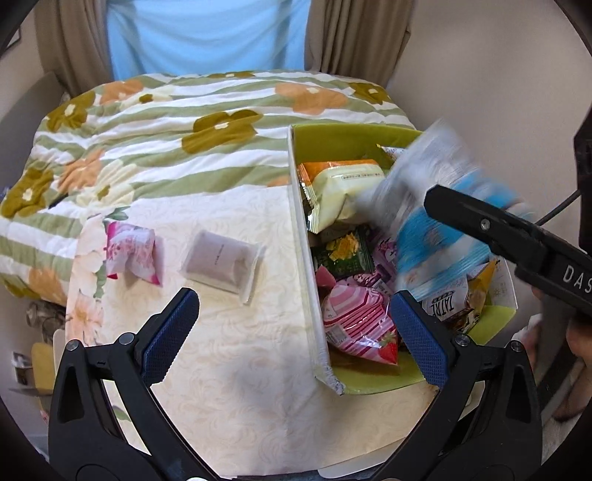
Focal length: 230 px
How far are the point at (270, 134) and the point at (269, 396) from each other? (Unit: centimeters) 78.4
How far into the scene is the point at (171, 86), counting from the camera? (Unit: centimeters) 87.8
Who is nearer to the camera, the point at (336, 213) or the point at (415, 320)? point at (415, 320)
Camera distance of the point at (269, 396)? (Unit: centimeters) 24.3
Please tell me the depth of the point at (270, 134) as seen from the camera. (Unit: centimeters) 78.3
